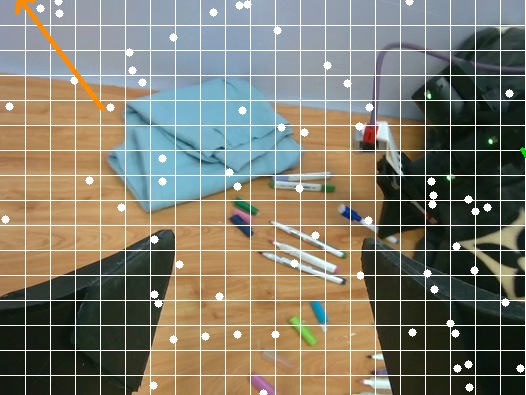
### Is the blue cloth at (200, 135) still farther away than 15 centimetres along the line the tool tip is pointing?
Yes

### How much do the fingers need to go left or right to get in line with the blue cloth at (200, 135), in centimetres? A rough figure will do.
12 centimetres to the left

